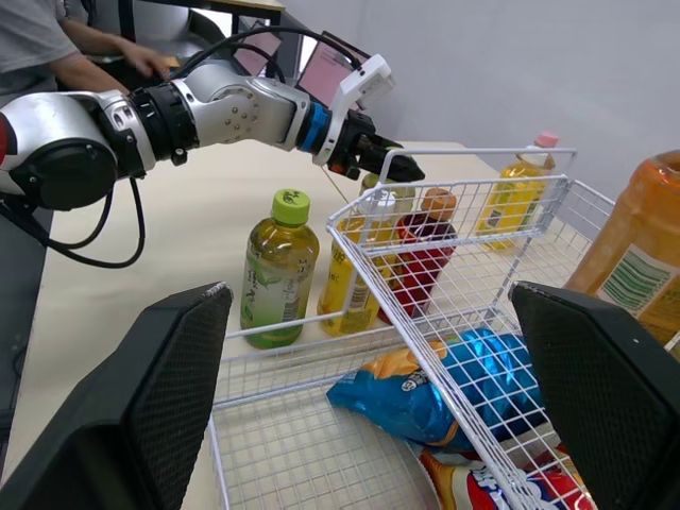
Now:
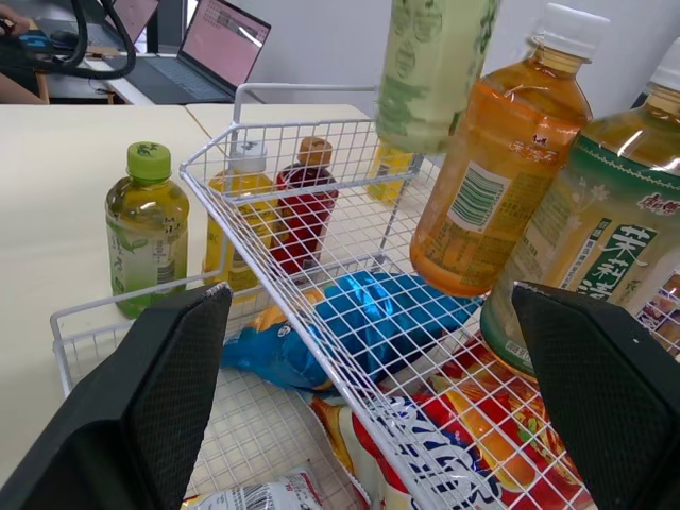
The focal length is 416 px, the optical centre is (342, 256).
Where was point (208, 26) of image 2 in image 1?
[325, 63]
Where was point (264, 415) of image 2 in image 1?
[371, 460]
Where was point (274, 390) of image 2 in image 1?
[382, 435]
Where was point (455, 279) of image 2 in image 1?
hidden
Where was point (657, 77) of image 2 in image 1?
out of view
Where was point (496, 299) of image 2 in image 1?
hidden
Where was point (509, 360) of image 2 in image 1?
hidden
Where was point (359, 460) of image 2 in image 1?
out of view
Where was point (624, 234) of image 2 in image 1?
out of view
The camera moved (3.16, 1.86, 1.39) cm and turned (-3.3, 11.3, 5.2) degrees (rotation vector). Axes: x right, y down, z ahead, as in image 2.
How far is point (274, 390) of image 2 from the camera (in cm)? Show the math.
In image 1: (382, 435)
Lens distortion: small
Corrected for the turn = (382, 435) rotated by (3.3, -11.3, -5.2) degrees = (314, 406)
Shift in x = 314 - 274 = 40 px
Pixels from centre = 314 - 342 = -28 px
Depth = (focal length * move right - pixels from centre * move ahead) / shift = (416 * 3.16 - (-28) * 1.39) / 40 = (1314.56 - (-38.92)) / 40 = 1353.48 / 40 = 33.8 cm
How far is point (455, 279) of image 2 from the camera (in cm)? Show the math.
In image 1: hidden, so can't triangulate
Depth: about 24.7 cm
